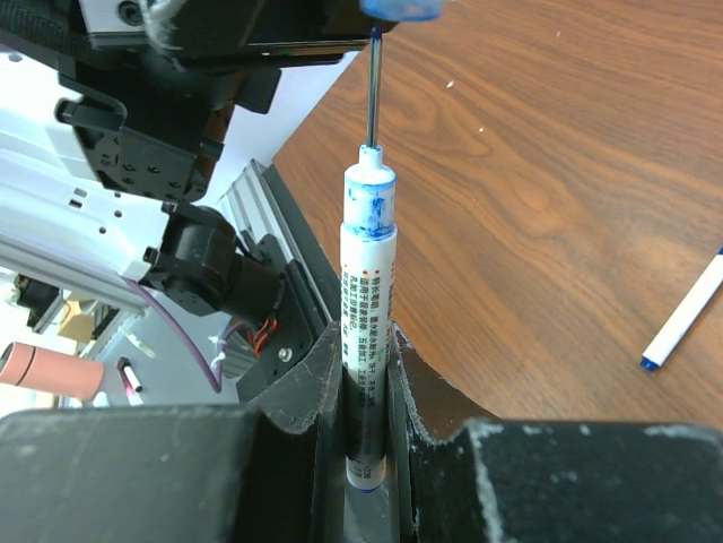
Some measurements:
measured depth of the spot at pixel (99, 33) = 105 mm.
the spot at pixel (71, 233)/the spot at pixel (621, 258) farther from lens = The spot at pixel (71, 233).
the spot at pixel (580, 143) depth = 326 mm.
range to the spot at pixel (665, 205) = 269 mm.
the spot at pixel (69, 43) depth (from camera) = 179 mm.
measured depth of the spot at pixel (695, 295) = 234 mm.
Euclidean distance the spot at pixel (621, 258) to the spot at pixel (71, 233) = 399 mm.
